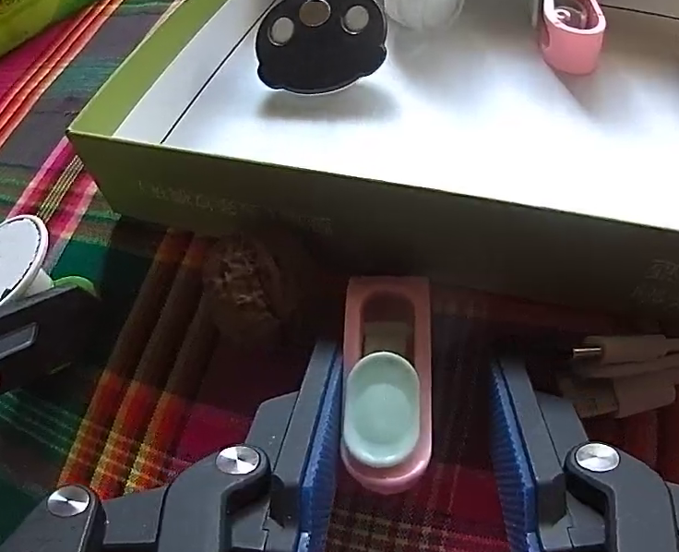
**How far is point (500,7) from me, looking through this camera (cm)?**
approximately 20.1 cm

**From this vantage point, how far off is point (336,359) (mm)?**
approximately 113 mm

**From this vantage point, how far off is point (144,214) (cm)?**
approximately 16.1 cm

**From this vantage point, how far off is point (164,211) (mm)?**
approximately 155 mm

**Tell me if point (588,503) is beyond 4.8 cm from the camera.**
yes

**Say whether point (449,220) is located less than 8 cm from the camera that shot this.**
no

